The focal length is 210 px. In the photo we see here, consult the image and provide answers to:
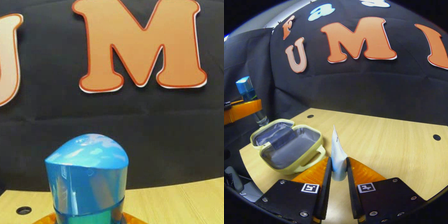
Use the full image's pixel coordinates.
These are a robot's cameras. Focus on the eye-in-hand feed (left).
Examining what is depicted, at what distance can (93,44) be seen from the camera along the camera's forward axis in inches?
20.59

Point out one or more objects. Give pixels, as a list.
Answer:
- blue-capped clear bottle (87, 200)

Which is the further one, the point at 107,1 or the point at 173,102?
the point at 173,102

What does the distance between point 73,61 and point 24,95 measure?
187 millimetres

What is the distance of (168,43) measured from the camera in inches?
20.64

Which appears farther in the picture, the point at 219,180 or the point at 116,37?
the point at 219,180

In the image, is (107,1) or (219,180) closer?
(107,1)

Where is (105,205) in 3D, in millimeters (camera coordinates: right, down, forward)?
(-2, 57, 99)

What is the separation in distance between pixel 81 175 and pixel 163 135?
1.804 feet

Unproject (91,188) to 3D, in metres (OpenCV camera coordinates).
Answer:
(-0.010, 0.043, 0.094)

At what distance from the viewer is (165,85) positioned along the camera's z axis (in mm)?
560

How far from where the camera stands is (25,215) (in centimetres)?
52.2

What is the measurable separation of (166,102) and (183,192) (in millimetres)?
343

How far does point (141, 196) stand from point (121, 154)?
1.948 feet

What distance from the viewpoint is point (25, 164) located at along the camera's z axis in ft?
2.092

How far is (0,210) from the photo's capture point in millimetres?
536

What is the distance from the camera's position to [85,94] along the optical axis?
56.6 centimetres

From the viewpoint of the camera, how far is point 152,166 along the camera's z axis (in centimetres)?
64.5
